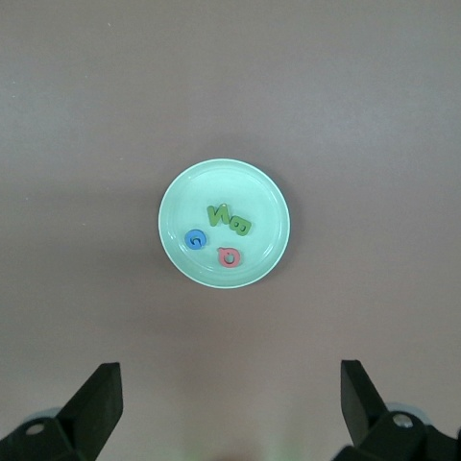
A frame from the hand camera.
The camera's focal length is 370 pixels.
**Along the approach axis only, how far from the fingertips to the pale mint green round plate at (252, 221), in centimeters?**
41.9

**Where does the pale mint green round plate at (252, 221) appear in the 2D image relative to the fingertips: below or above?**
above

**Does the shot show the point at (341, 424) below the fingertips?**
yes

